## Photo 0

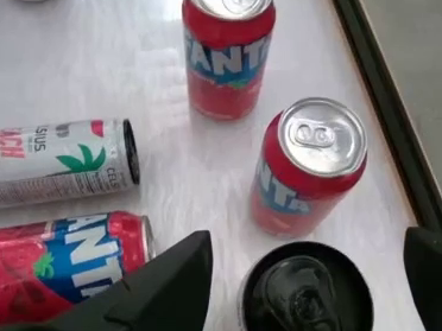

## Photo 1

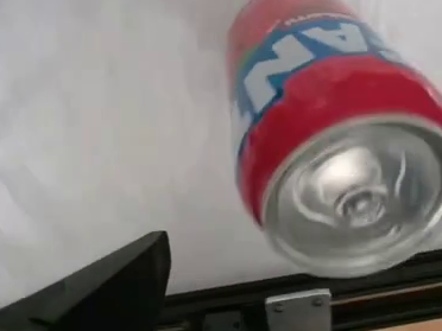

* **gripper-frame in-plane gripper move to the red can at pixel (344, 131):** 0.006 metres right and 0.037 metres up
